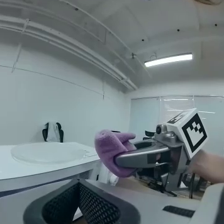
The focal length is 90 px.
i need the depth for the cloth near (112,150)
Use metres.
I'd say 0.161 metres.
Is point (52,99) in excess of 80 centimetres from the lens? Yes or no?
yes
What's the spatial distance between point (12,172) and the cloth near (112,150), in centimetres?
About 20.7 centimetres.
